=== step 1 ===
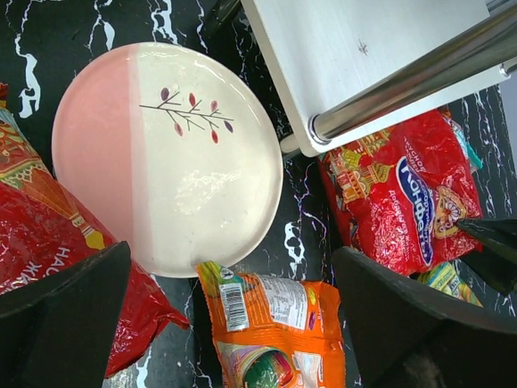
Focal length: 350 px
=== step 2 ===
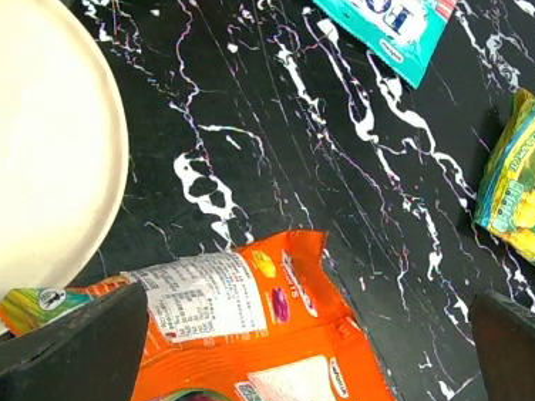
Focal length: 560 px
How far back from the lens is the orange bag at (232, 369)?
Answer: 9.0 inches
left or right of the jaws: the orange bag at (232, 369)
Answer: Left
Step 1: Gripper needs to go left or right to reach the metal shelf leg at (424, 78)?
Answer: Right
